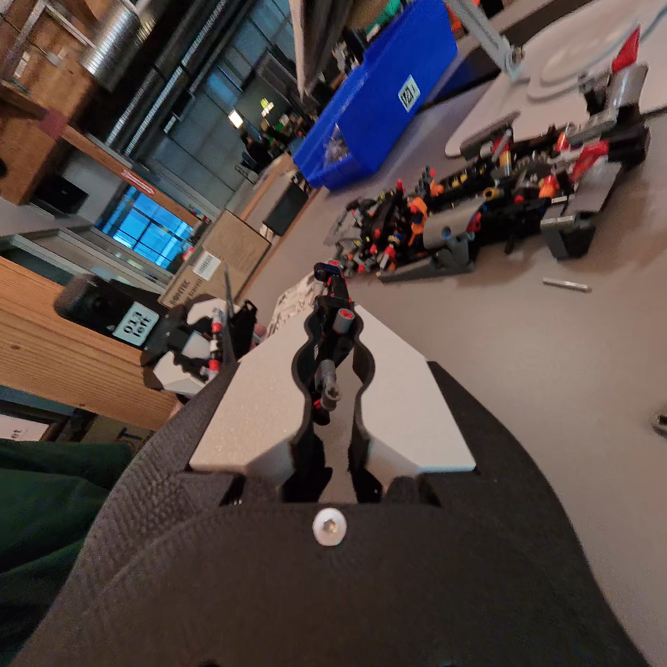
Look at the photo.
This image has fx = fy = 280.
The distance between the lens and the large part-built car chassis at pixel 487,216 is 7.9 inches.
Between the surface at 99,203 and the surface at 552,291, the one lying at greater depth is the surface at 99,203.
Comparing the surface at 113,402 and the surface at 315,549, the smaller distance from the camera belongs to the surface at 315,549.
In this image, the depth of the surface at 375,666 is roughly 1.4 inches.
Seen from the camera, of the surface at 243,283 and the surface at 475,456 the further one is the surface at 243,283.
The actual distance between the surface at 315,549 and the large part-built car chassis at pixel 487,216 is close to 8.8 inches.
